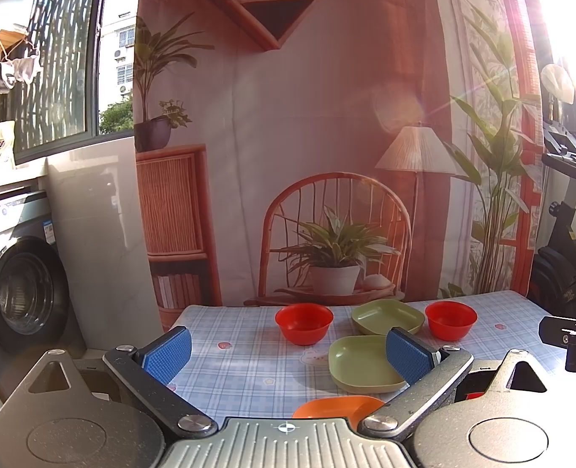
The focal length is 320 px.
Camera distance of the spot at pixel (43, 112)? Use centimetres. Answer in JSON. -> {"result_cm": 131.2}
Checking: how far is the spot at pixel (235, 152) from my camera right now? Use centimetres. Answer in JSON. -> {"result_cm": 78.0}
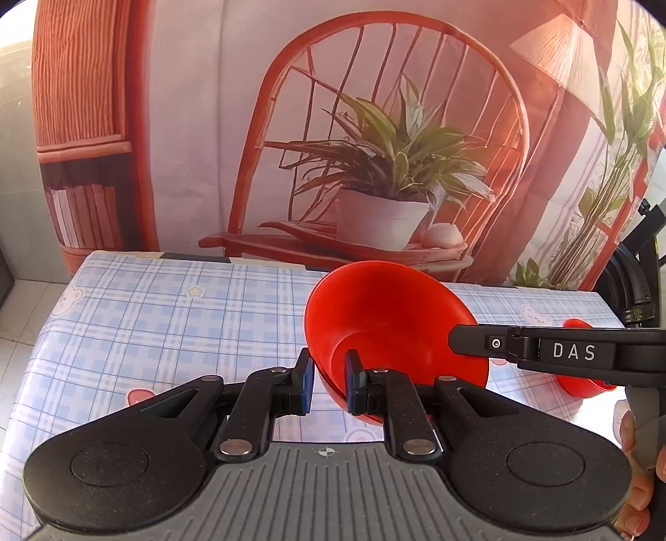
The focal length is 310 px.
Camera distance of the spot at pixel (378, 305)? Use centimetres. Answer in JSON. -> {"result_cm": 21.1}
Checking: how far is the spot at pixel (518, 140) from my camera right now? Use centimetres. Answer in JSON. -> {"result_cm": 37.2}
